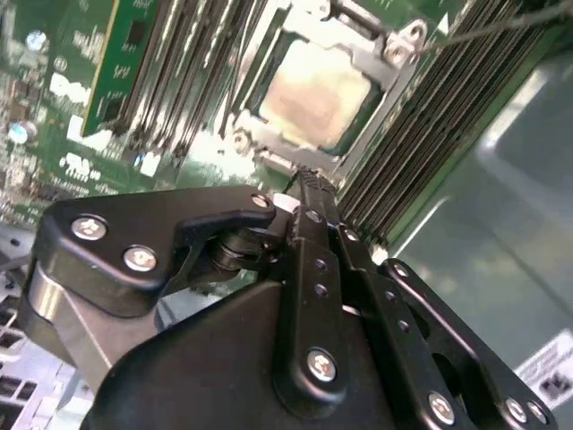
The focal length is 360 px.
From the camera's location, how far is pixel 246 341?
6.8 cm

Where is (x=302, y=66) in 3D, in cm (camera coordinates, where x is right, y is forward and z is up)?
(0.8, 16.0, 6.6)

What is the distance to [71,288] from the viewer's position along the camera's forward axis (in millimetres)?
67

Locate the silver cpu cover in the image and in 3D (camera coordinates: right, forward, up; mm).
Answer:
(254,125), at (-15, 174, 43)

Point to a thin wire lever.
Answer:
[489,29]

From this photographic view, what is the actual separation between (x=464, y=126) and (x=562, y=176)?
0.055 meters

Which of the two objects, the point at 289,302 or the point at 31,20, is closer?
the point at 289,302

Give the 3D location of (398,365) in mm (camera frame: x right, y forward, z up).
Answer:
(23, 71, -31)

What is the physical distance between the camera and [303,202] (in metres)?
0.140

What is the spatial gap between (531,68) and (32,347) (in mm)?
318

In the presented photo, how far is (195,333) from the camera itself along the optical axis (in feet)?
0.210

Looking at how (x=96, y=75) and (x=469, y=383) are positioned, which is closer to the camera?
(x=469, y=383)

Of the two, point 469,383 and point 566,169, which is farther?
point 566,169

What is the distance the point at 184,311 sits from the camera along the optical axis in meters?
0.257

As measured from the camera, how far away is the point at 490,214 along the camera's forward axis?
0.167 meters

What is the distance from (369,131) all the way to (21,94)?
168mm

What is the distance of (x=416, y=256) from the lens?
202 mm

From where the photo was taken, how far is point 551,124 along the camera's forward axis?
15.8cm

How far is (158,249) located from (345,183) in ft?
0.459
